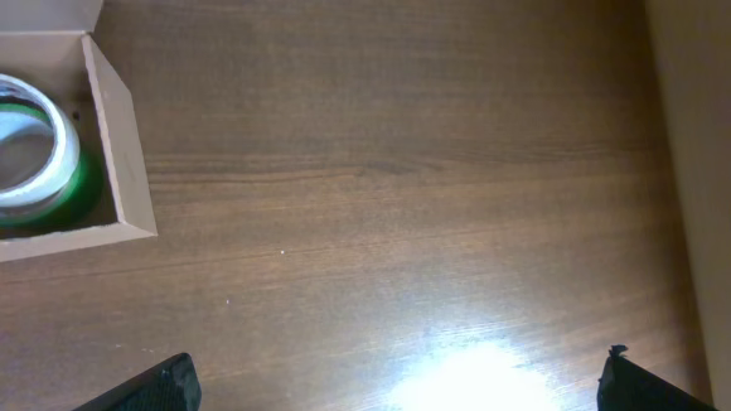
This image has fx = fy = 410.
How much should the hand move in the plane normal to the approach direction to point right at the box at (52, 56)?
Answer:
left: 25.6 cm, then up: 6.1 cm
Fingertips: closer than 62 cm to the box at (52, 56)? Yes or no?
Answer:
yes
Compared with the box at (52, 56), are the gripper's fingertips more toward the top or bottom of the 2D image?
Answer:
bottom
